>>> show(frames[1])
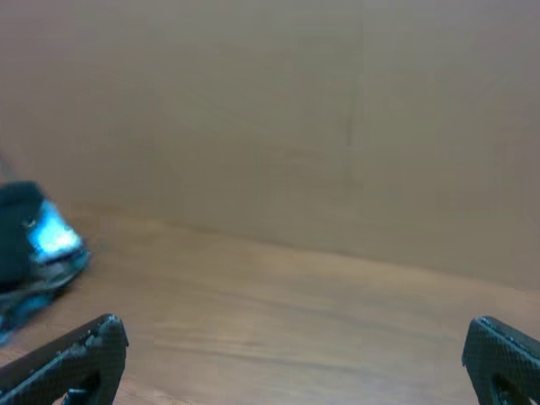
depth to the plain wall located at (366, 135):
609 mm
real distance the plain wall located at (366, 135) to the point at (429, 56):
155 mm
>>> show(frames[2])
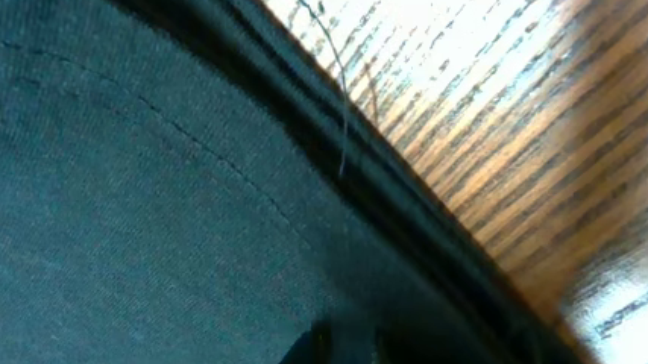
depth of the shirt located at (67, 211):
107 mm
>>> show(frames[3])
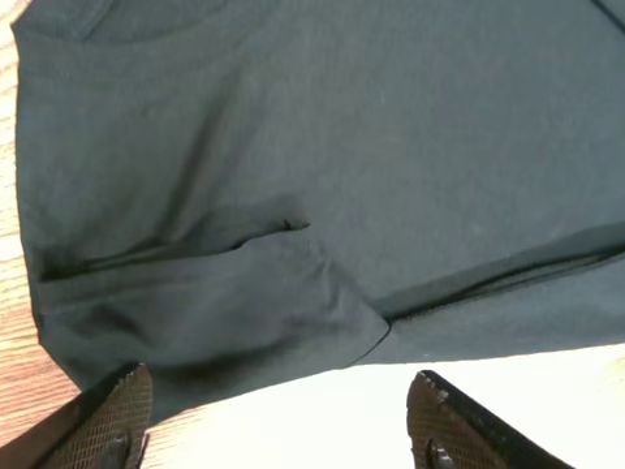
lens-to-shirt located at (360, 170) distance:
250 mm
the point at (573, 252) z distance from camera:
293 mm
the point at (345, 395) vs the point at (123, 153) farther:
the point at (345, 395)
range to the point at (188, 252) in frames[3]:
234 mm
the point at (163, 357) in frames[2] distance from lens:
120 mm
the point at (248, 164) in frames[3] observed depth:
235 mm
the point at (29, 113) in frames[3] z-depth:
206 mm
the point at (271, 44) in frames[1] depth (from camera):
577 mm
